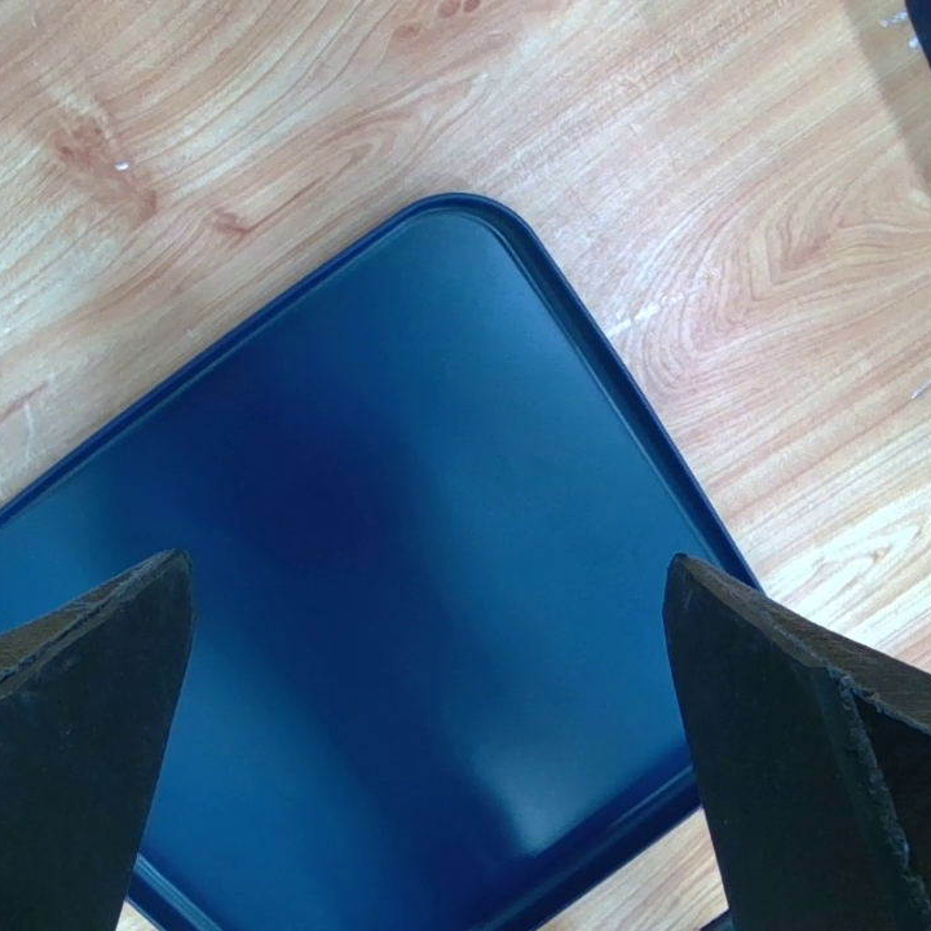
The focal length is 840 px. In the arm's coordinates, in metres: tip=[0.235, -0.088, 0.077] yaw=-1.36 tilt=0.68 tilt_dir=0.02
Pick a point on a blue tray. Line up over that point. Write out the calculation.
Blue tray: at (400, 463)
Spot straight below the gripper: (388, 492)
Gap right in the picture: about 0.003 m
Gap up in the picture: about 0.008 m
Picture right, in the arm's axes = (cos(yaw), sin(yaw)) = (cos(-1.36), sin(-1.36)) = (0.209, -0.978)
Picture up, in the arm's axes = (-sin(yaw), cos(yaw)) = (0.978, 0.209)
Move = gap right * picture right + gap up * picture up = 0.003 * (0.209, -0.978) + 0.008 * (0.978, 0.209) = (0.008, -0.001) m
New position = tip + move = (0.235, -0.088) + (0.008, -0.001) = (0.243, -0.089) m
Distance to move = sqrt(0.008^2 + (-0.001)^2) = 0.008 m
Lined up before moving (within 0.02 m)? 0.008 < 0.02, so yes
